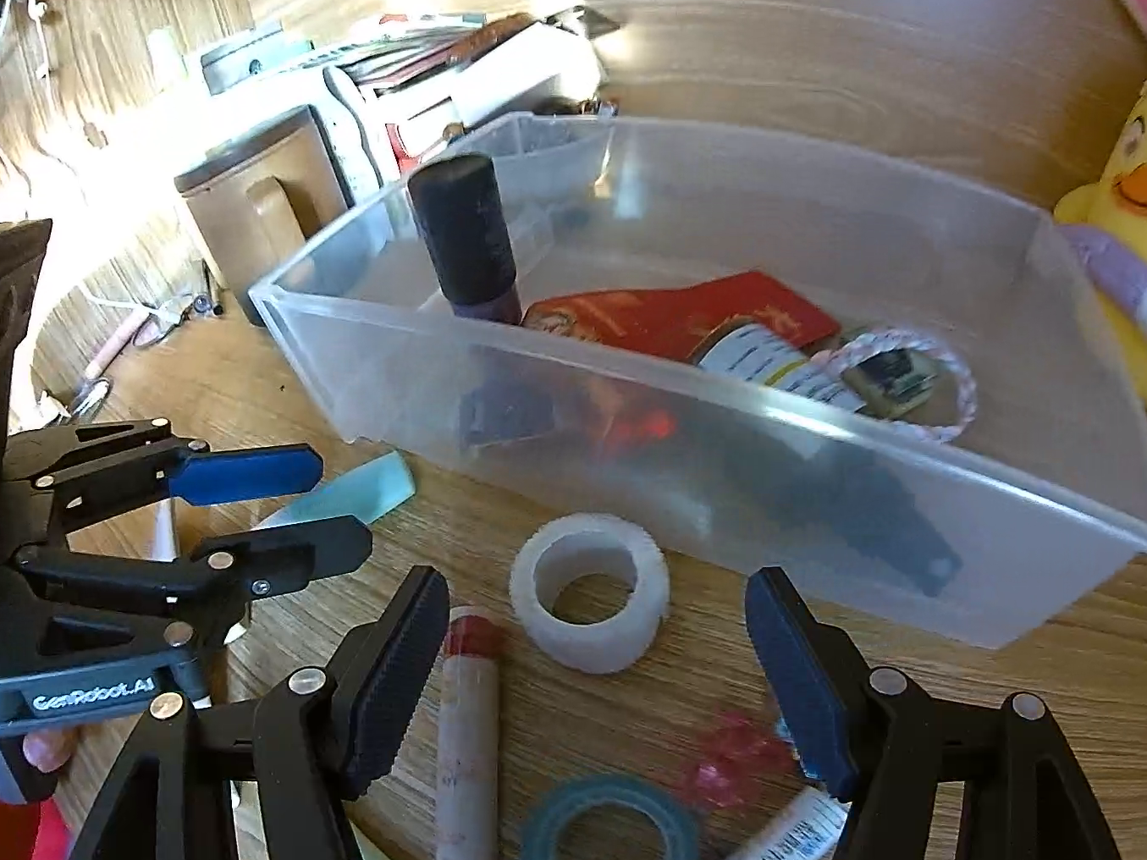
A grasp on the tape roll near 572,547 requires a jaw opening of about 39 mm.
